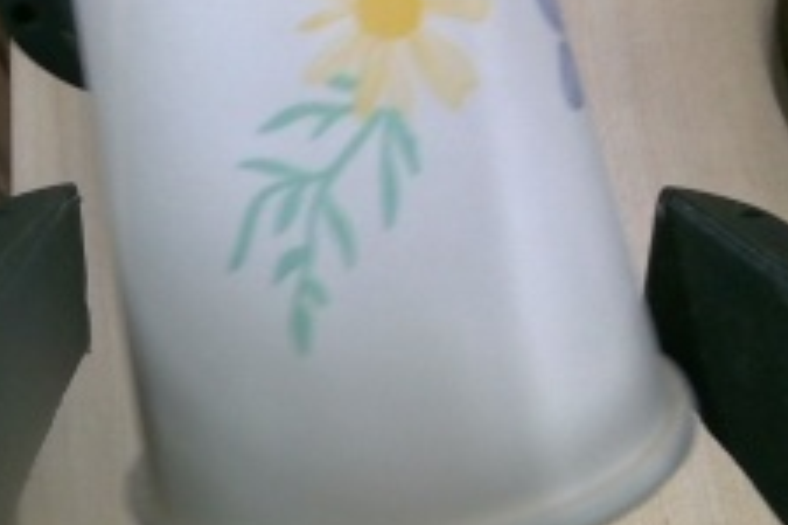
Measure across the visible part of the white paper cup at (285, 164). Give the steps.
Real size ≈ 4.9 cm
Endpoints: (110, 185), (590, 130)
Apparent size = √((590 - 110)² + (185 - 130)²) = 483 px
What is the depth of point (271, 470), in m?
0.071
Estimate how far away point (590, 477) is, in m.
0.070
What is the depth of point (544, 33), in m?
0.073
